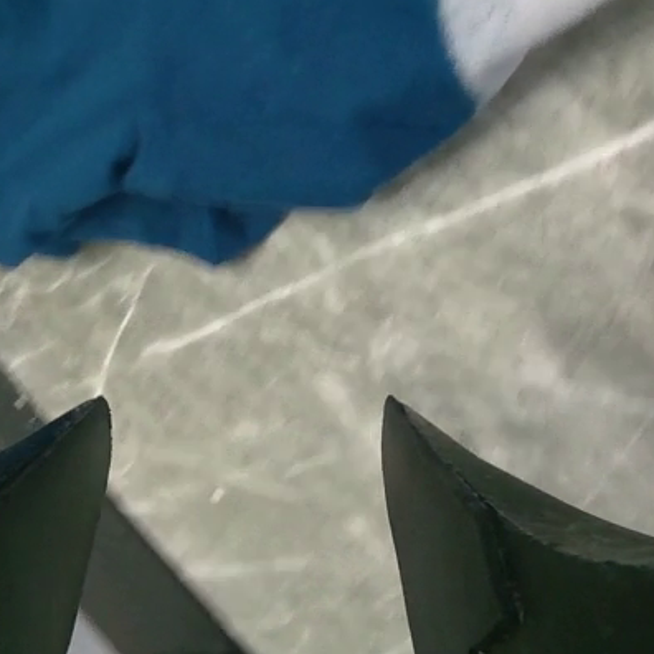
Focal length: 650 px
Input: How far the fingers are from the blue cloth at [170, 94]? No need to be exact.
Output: Approximately 5 in
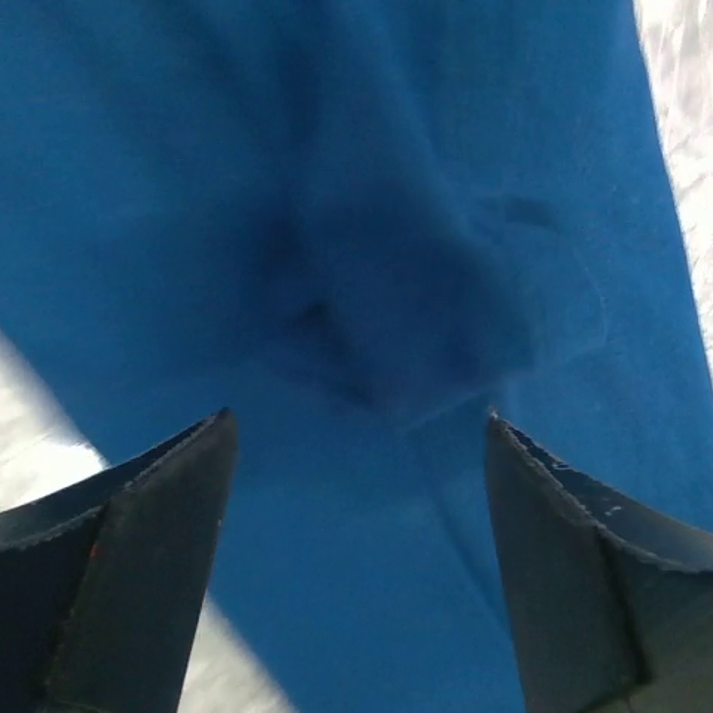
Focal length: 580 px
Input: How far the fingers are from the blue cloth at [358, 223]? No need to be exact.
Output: Approximately 3 in
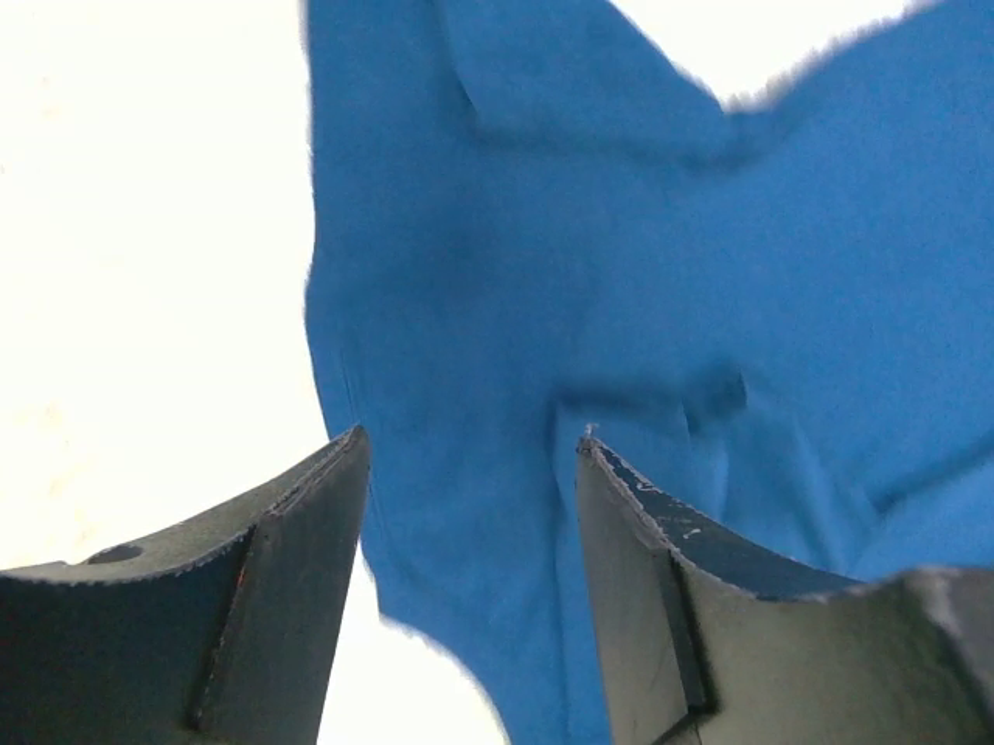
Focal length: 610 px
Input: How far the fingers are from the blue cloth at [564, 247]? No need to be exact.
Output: Approximately 6 in
